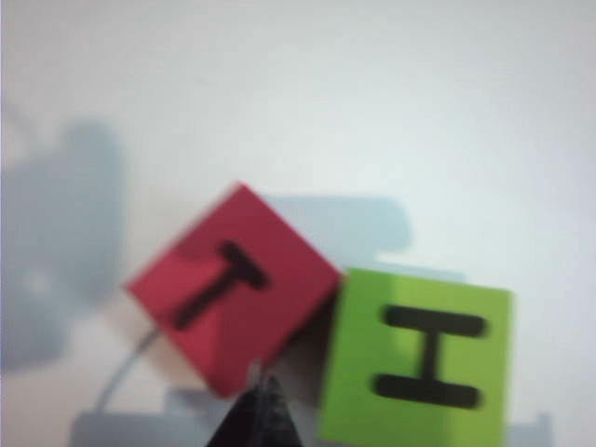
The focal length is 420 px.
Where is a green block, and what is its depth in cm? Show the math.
Position in the image: (445, 353)
Endpoints: (330, 354), (506, 375)
Size in pixels = √((506 − 330)² + (375 − 354)²) = 177 px
Physical size ≈ 5.0 cm
Distance = focal length × physical size ÷ size in pixels = 420 × 5.0 ÷ 177 = 11.9 cm
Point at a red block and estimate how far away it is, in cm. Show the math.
Position in the image: (240, 281)
Endpoints: (176, 345), (297, 235)
Size in pixels = √((297 − 176)² + (345 − 235)²) = 164 px
Physical size ≈ 5.1 cm
Distance = focal length × physical size ÷ size in pixels = 420 × 5.1 ÷ 164 = 13.1 cm
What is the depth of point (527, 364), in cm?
16.8
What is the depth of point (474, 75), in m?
0.207
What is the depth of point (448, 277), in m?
0.179
